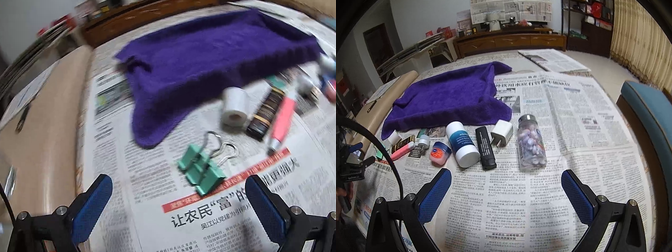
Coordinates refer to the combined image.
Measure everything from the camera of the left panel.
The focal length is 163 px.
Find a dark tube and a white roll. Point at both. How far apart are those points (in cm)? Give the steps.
Dark tube: at (264, 115), depth: about 15.6 cm
White roll: at (235, 106), depth: about 15.0 cm
Difference across the image: about 3.7 cm
Depth difference = 15.6 - 15.0 = 0.6 cm
Total distance = sqrt(difference across the image^2 + depth difference^2) = sqrt(3.7^2 + 0.6^2) = 3.7 cm
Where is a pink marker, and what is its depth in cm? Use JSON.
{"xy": [281, 121], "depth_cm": 14.6}
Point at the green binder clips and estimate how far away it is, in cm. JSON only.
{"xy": [201, 171], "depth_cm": 13.6}
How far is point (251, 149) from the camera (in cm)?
15.2
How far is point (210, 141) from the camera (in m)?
0.17
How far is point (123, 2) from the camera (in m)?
1.45
